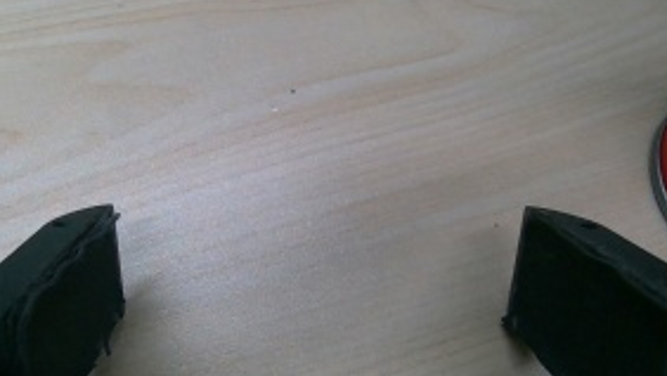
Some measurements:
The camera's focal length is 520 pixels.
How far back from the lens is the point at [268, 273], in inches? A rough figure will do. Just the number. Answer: 4
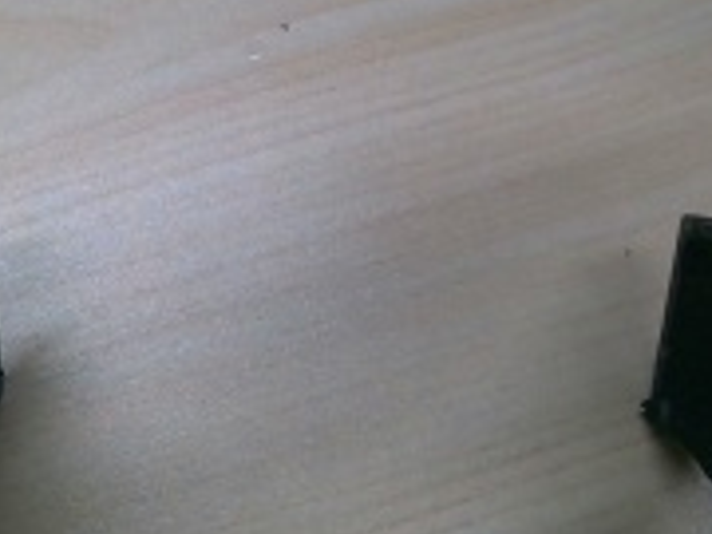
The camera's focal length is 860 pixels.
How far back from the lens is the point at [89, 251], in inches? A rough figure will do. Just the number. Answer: 4
